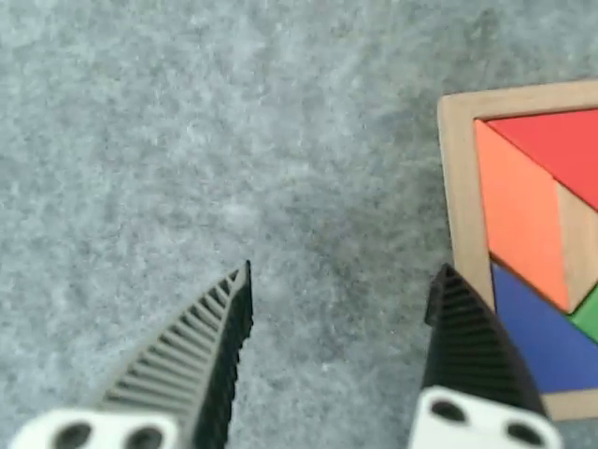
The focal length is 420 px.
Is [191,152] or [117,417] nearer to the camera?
[117,417]

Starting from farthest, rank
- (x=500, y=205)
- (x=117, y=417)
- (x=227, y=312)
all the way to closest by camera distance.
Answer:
(x=500, y=205) > (x=227, y=312) > (x=117, y=417)

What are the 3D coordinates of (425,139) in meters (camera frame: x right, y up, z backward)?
(0.050, 0.033, -0.166)

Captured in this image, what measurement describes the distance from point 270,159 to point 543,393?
134 mm

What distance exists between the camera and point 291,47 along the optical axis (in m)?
0.170

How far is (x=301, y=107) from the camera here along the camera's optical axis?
0.553 feet

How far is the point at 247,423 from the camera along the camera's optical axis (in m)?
0.162

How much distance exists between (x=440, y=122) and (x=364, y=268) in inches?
2.52

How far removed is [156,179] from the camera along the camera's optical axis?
6.72 inches

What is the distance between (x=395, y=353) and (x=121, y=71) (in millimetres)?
155

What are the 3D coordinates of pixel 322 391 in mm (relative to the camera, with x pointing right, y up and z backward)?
(10, -64, -162)

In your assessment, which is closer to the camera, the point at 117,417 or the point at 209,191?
the point at 117,417

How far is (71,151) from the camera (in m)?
0.172

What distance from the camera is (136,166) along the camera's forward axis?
0.562 feet

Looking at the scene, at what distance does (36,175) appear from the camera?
17.3 centimetres

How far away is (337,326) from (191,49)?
0.410 ft

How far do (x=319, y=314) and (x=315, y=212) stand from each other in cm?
4.0

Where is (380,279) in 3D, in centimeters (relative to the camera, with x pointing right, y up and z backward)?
(3.2, -2.1, -16.4)

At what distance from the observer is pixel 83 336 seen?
16.8cm

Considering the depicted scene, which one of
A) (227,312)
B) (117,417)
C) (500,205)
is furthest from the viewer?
(500,205)

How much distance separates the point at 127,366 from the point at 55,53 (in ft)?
0.483

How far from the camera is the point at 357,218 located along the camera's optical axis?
0.165 metres

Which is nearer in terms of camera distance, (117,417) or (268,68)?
(117,417)
